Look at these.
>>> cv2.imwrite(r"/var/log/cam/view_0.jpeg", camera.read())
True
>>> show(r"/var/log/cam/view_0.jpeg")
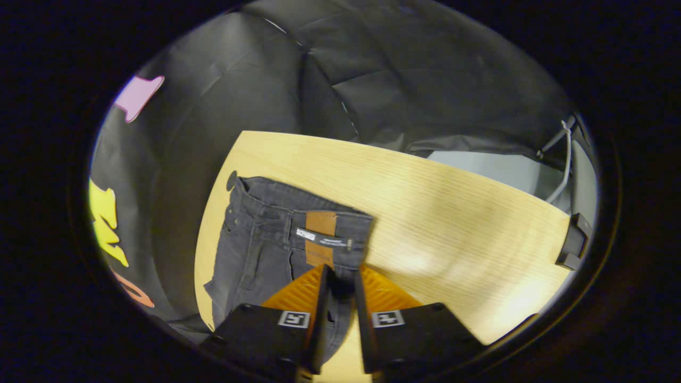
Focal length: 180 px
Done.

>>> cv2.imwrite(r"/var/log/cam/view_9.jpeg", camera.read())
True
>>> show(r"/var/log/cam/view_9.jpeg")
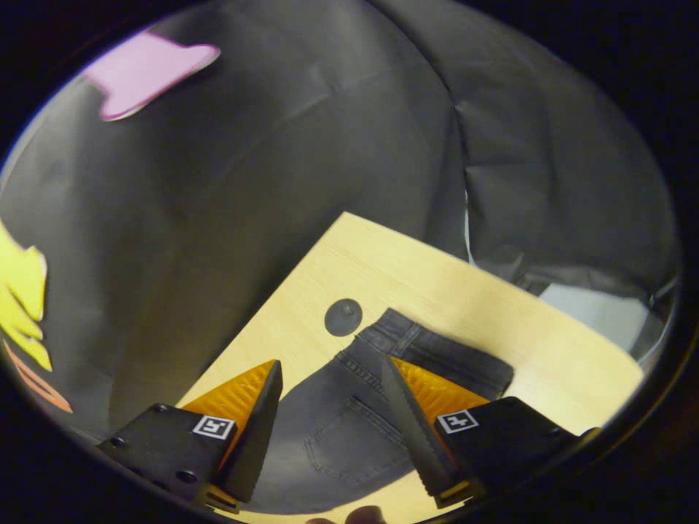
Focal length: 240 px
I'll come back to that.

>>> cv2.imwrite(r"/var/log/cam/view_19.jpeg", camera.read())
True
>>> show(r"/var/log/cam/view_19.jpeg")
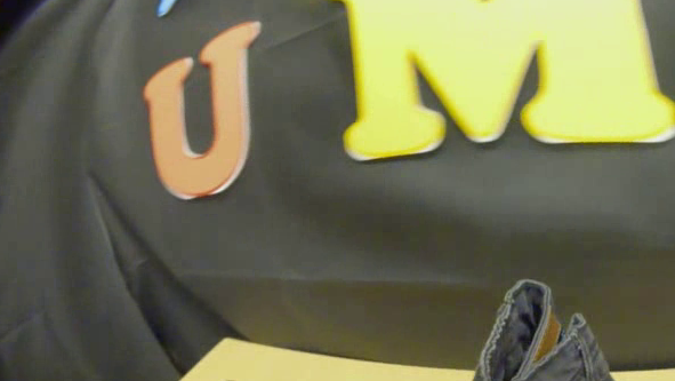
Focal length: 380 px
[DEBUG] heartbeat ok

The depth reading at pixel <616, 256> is 0.322 m.
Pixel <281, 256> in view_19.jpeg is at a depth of 0.556 m.
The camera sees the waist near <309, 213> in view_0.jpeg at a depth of 0.183 m.
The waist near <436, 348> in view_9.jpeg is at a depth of 0.213 m.
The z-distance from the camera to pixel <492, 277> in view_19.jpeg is 0.407 m.
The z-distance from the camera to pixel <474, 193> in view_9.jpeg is 0.647 m.
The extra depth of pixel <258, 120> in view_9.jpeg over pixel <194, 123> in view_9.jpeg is 0.057 m.
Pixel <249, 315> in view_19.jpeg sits 0.663 m from the camera.
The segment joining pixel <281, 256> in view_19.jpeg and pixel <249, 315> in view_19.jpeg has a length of 0.203 m.
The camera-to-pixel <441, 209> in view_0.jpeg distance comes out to 0.132 m.
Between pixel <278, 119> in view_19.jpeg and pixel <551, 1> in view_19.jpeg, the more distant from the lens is pixel <278, 119> in view_19.jpeg.
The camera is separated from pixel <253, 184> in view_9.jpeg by 0.299 m.
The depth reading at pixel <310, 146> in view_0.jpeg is 0.233 m.
